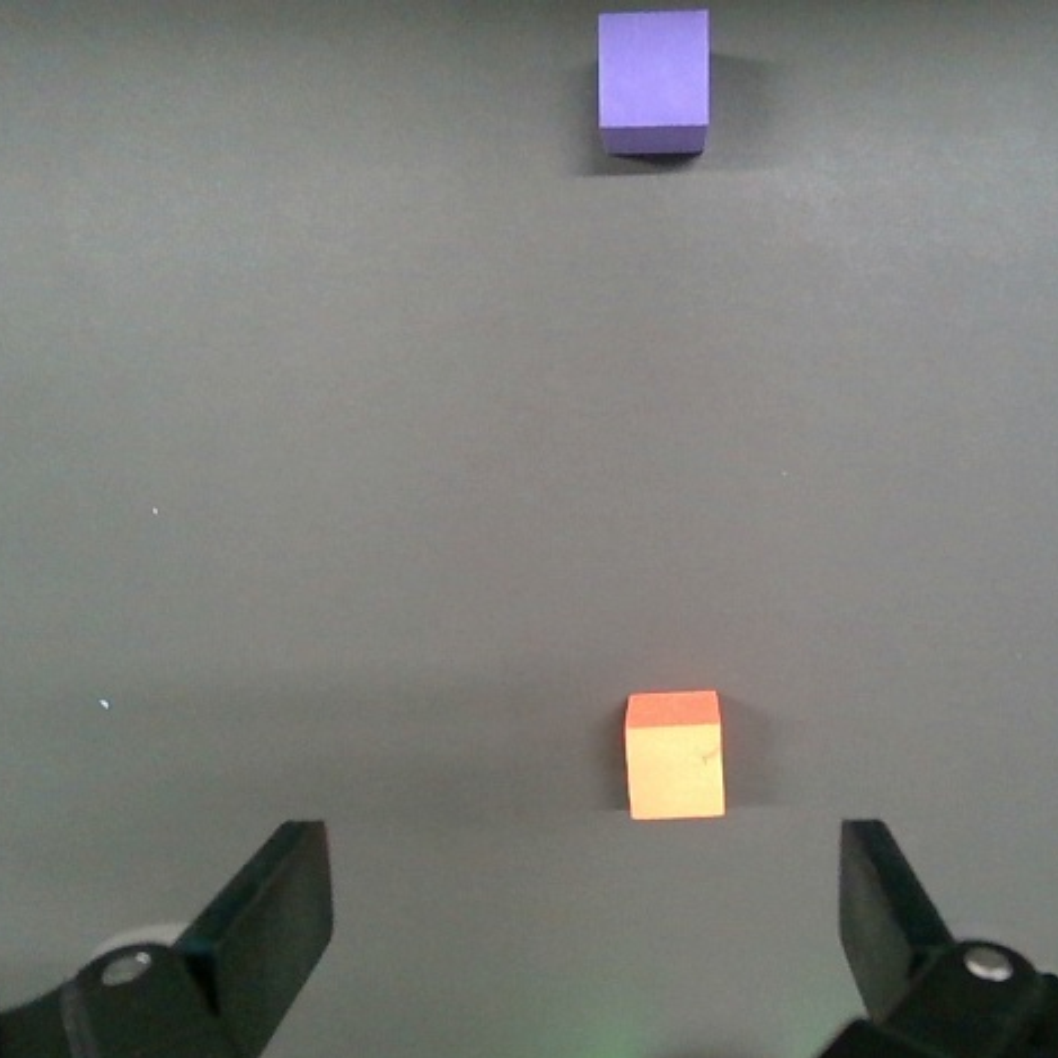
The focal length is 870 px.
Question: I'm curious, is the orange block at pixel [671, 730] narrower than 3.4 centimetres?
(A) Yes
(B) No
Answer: B

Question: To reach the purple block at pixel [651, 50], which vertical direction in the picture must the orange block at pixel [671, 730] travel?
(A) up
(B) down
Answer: A

